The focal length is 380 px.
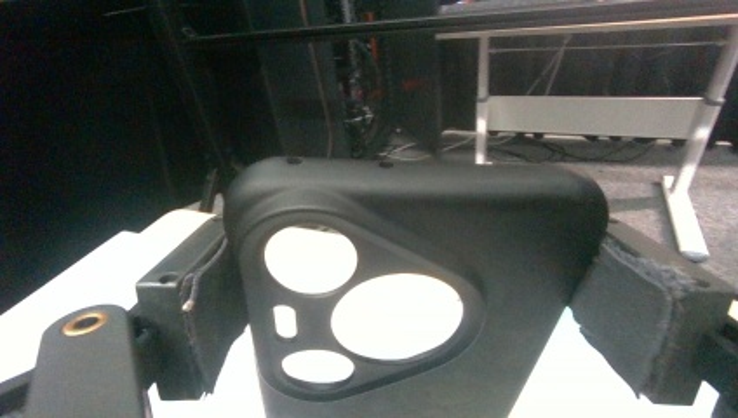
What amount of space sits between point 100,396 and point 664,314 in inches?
3.52

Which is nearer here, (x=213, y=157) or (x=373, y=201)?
(x=373, y=201)

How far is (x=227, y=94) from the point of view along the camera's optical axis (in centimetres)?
151.2

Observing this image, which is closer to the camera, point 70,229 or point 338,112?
point 70,229

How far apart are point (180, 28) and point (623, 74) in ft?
5.587

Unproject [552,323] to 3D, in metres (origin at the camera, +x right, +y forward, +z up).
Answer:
(0.043, 0.087, -0.027)

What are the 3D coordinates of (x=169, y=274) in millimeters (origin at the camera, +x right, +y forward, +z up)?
(-36, 69, -12)

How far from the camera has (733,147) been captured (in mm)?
1711

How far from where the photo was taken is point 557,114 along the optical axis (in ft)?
4.999

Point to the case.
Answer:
[409, 288]

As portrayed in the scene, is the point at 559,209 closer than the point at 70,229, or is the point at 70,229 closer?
the point at 559,209

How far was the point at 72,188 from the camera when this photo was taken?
1092mm

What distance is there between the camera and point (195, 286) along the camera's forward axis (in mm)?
69

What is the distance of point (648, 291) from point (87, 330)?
0.098m

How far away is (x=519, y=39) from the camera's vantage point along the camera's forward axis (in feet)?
4.987

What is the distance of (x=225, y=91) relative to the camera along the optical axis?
1.503 metres

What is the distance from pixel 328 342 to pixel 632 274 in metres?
0.064

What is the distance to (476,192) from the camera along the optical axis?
0.073 m
